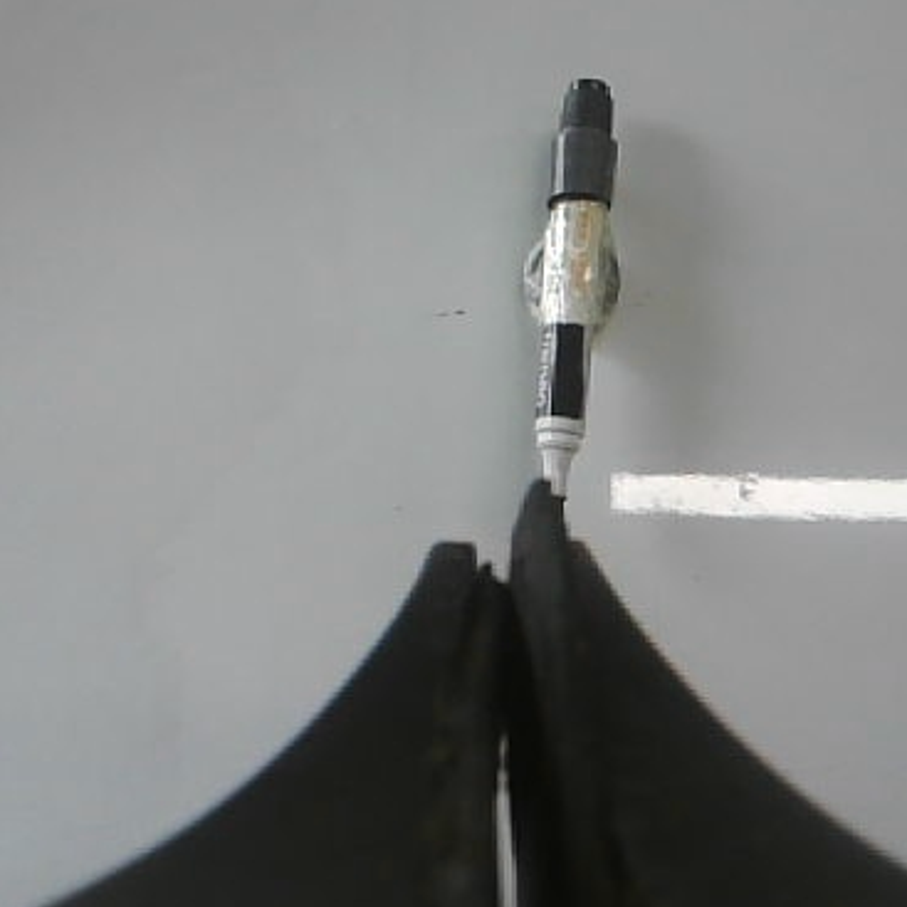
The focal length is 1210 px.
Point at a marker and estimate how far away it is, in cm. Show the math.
Location: (569, 280)
Opposite edges: (572, 85), (572, 460)
Span in the image = 460 - 85 = 375 px
True span ≈ 11.7 cm
Depth = focal length × true span / span in the image = 1210 × 11.7 / 375 = 37.8 cm
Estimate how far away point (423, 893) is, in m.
0.062
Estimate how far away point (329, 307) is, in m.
0.383
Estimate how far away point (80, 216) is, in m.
0.390
